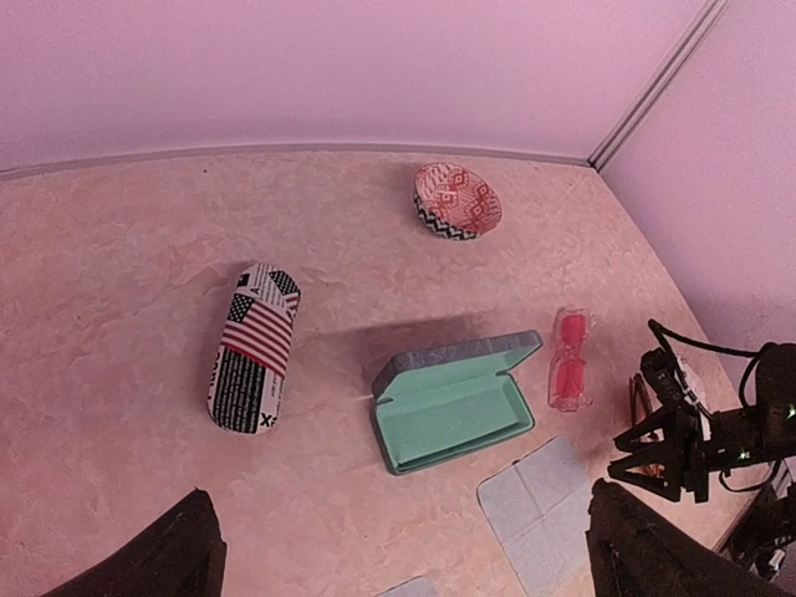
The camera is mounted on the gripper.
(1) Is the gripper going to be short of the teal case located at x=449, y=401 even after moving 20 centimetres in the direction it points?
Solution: Yes.
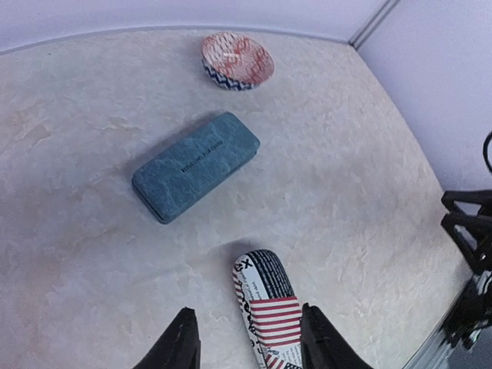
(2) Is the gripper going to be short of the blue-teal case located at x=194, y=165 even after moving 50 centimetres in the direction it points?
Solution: No.
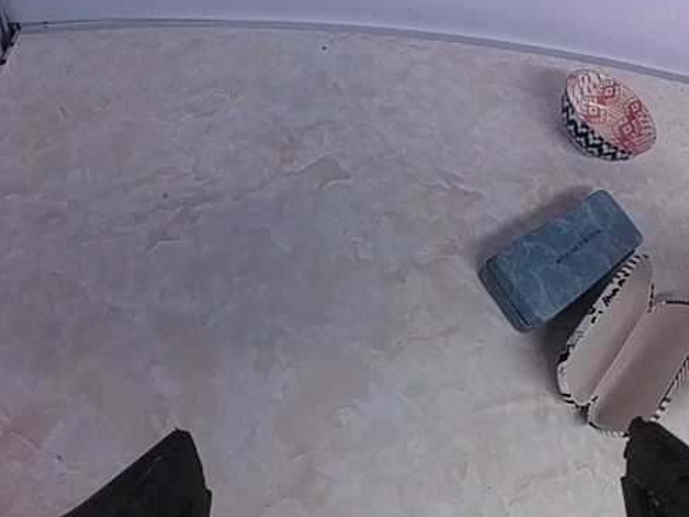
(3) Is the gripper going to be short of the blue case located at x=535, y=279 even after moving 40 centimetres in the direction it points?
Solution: No.
